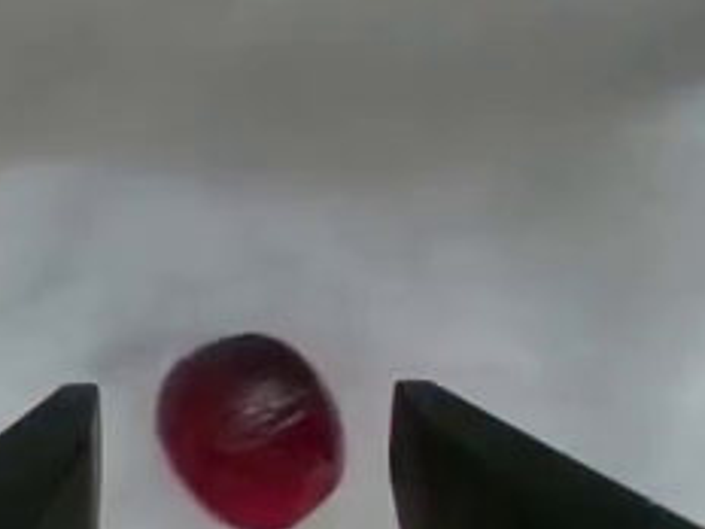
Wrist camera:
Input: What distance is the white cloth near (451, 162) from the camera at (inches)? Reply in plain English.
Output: 4.7 in.
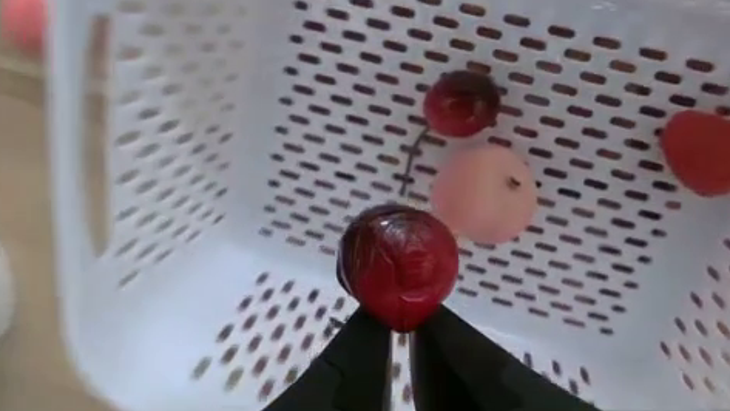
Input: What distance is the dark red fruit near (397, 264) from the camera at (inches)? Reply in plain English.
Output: 3.6 in.
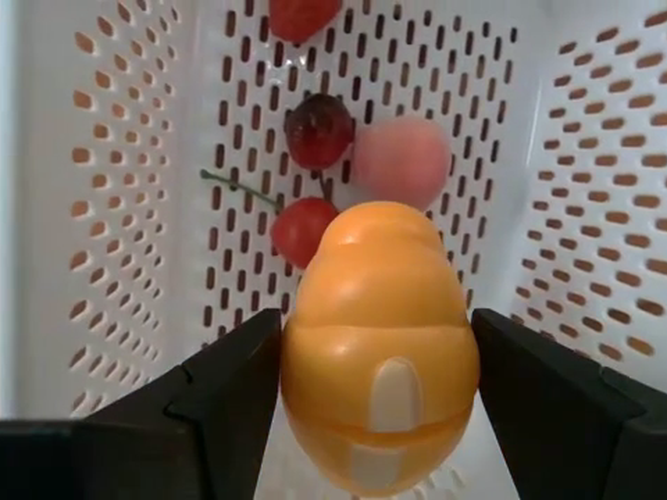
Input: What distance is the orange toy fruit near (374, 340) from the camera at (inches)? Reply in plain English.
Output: 3.3 in.
